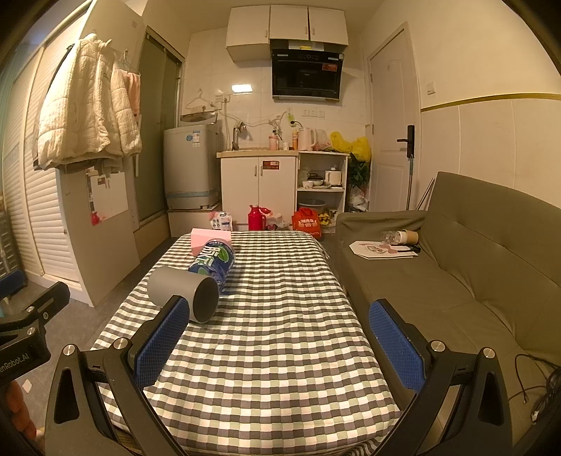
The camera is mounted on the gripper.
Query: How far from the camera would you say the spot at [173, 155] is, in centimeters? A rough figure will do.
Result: Around 171 centimeters.
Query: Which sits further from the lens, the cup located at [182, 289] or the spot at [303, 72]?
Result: Looks like the spot at [303, 72].
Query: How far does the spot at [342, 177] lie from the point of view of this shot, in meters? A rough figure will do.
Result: Approximately 2.05 meters.
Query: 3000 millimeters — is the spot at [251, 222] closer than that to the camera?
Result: yes
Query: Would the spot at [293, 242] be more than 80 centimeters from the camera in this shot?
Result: no
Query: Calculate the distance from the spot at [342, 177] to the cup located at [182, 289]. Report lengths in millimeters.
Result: 2045 millimeters or so.
